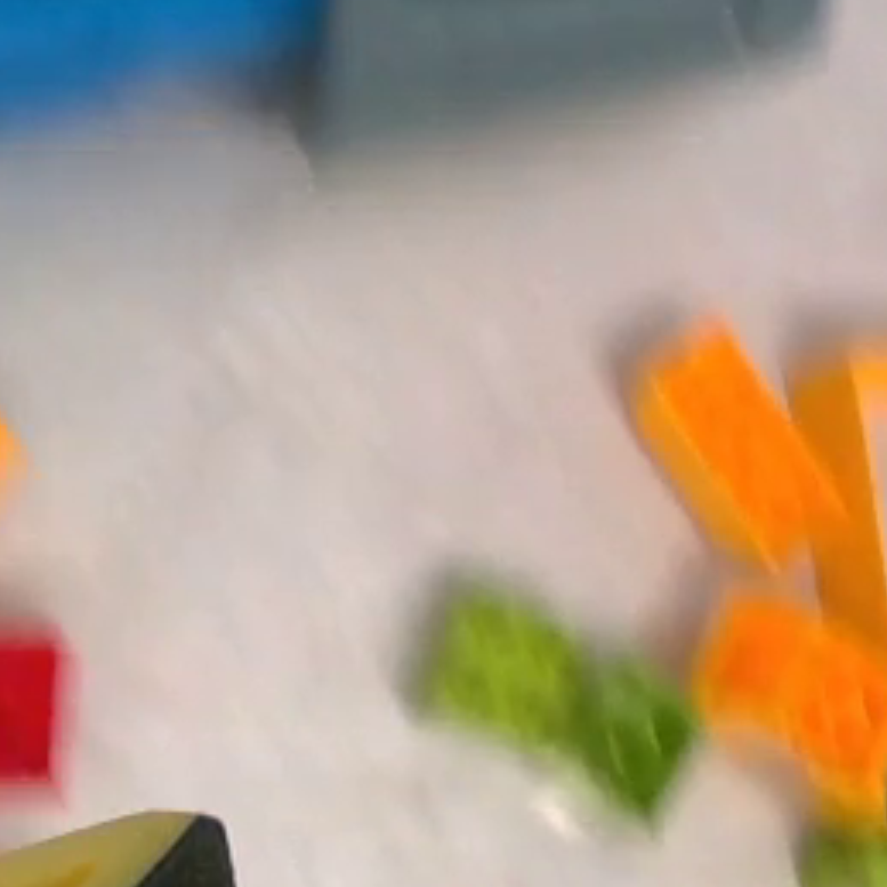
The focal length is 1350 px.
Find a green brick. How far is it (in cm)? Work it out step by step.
Position in the image: (559, 696)
Edges: (526, 750), (583, 641)
Span in pixels = sqrt((583 - 526)^2 + (750 - 641)^2) = 123 px
True span: about 2.9 cm
Distance = focal length * true span / span in pixels = 1350 * 2.9 / 123 = 31.8 cm
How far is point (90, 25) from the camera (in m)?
0.27
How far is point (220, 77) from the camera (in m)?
0.34
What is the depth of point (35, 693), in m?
0.27
